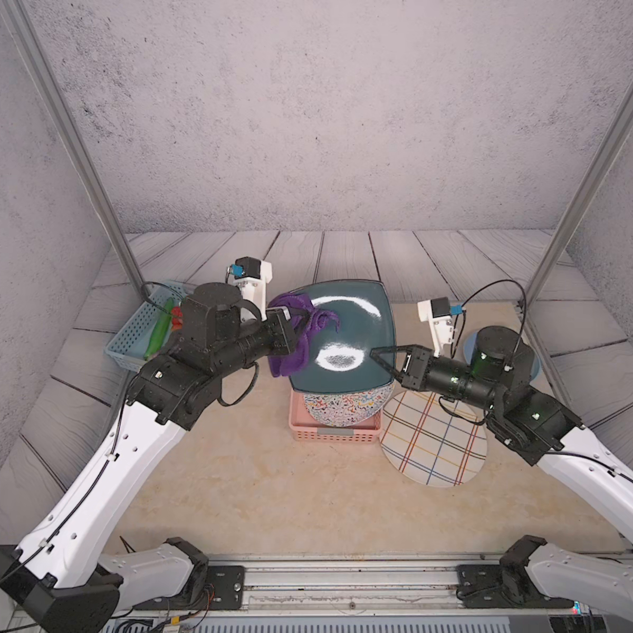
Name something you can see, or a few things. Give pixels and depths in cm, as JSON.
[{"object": "pink perforated plastic basket", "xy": [303, 424], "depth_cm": 97.0}]
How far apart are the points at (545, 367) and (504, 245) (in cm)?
36.1
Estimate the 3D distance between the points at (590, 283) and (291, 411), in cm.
80.3
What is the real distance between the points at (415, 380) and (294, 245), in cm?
66.3
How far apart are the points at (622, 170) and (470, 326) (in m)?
0.499
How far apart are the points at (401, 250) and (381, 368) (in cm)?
58.5
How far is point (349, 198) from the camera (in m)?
1.011
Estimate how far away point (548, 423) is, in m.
0.496
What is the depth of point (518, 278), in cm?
120.5
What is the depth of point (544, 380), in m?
1.059
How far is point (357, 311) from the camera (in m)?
0.660
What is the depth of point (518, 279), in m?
1.223
